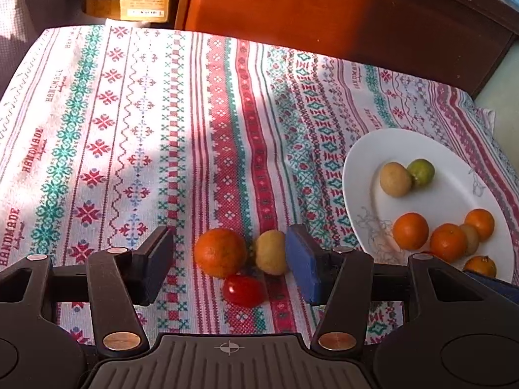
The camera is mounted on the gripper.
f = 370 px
<question>is the cherry tomato over 6 centimetres wide
Return JSON.</question>
<answer>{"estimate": false}</answer>
<question>How far apart, point to point, are the kiwi located at column 272, row 251 and the patterned tablecloth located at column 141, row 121? [centimeters] Return JSON.</question>
<answer>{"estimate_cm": 15.0}</answer>
<question>What's the range from the camera to the cherry tomato? [centimeters] Return JSON.</question>
<answer>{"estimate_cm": 20.7}</answer>
